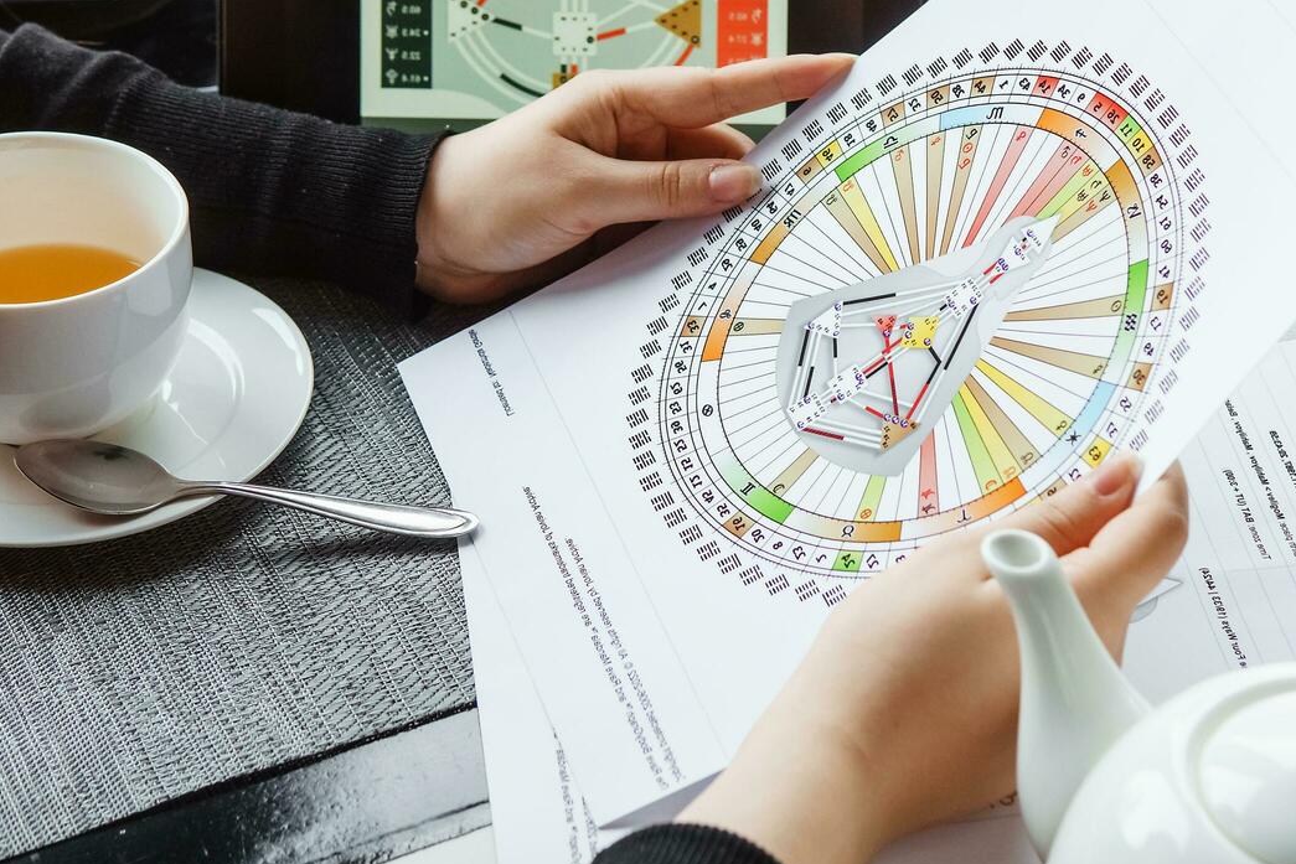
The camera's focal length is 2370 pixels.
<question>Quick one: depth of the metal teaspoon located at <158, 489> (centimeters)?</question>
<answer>72.1 centimeters.</answer>
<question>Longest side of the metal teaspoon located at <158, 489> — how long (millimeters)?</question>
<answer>142 millimeters.</answer>
